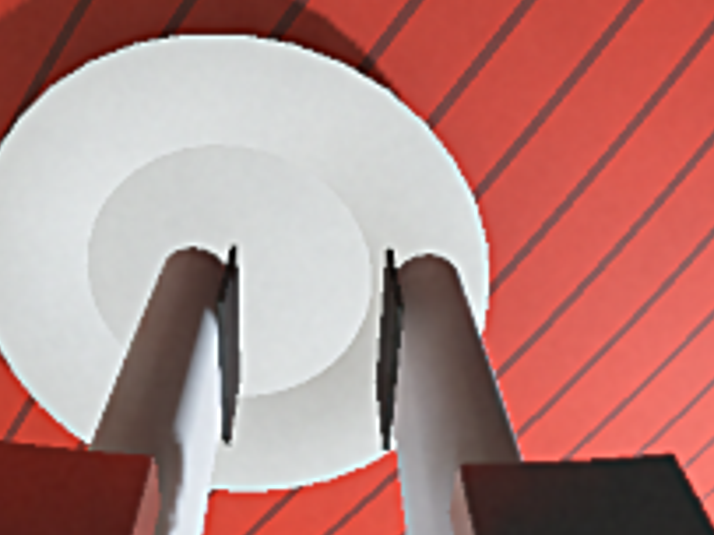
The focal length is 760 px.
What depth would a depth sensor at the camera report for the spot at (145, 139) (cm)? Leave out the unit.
23.0
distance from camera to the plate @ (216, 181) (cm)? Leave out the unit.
24.1
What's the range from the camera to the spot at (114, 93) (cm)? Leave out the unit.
21.6
